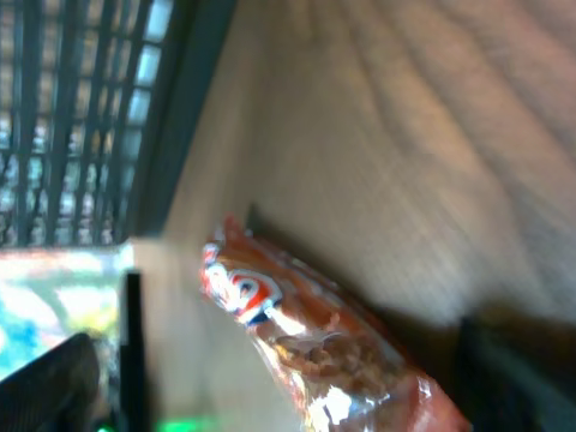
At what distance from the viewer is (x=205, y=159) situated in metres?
0.307

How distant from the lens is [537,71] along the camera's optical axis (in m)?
0.090

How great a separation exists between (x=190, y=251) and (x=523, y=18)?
10.64 inches

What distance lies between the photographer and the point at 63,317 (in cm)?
112.4

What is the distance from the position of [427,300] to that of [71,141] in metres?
0.310

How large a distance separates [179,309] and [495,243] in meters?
0.280

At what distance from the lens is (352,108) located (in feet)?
0.489

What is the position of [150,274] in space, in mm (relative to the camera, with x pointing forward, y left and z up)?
(442, 159, -67)

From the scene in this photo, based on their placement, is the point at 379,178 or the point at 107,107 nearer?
the point at 379,178

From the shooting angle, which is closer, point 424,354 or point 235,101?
point 424,354

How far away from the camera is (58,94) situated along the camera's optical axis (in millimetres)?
284

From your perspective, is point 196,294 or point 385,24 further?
point 196,294

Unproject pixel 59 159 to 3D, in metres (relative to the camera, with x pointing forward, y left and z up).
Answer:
(0.318, 0.193, 0.048)

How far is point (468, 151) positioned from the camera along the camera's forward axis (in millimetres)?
103

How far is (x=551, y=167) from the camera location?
0.280 feet

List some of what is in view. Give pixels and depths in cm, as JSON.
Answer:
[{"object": "orange candy bar", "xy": [285, 318], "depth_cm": 12.2}]

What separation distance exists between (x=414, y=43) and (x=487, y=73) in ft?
0.103

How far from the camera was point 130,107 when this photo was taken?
31.3 cm
